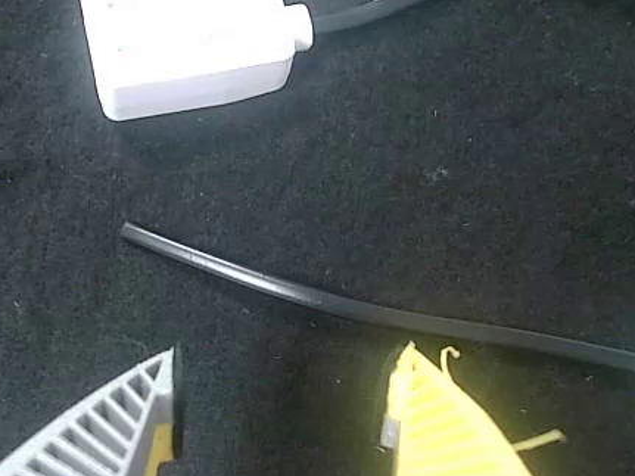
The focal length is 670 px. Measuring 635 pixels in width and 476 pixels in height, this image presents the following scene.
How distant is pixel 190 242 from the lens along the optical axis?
0.164 m

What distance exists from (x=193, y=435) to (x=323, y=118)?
8.6cm

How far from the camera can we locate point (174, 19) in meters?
0.156

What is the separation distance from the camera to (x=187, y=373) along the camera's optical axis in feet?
0.510

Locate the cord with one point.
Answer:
(377, 313)

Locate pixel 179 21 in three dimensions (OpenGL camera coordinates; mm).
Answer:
(-32, 50, -156)

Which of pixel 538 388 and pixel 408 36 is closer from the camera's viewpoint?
pixel 538 388

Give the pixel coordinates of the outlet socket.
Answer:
(190, 40)

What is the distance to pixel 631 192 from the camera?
0.178m

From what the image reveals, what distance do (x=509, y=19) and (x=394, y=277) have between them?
77mm

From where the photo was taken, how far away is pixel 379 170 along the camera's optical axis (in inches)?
6.83

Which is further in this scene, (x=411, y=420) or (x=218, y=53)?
(x=218, y=53)

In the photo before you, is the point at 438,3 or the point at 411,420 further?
the point at 438,3

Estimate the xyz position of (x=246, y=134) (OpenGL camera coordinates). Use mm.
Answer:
(-18, 26, -173)

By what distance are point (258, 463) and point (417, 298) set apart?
5.5cm

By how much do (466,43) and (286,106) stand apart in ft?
0.166

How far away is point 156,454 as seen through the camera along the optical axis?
4.18 inches

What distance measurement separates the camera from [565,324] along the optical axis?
0.549 feet

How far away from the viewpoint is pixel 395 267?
0.548 ft
